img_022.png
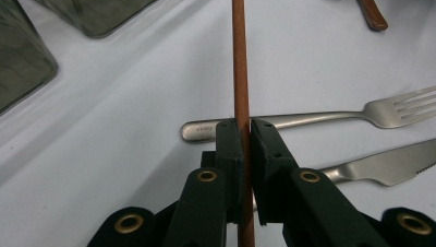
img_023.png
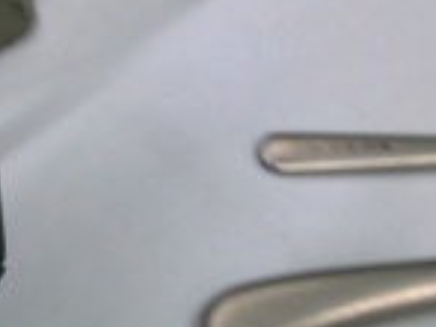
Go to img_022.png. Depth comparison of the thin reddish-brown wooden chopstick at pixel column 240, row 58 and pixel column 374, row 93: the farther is pixel column 374, row 93.
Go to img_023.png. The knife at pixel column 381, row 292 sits 16 cm from the camera.
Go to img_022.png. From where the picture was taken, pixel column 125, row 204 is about 12 cm away.
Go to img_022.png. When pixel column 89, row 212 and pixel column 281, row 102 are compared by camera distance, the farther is pixel column 281, row 102.
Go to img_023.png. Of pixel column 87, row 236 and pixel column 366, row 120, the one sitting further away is pixel column 366, row 120.
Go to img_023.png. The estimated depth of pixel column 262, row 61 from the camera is 21 cm.
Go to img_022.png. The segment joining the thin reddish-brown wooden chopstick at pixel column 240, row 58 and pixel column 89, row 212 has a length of 10 cm.
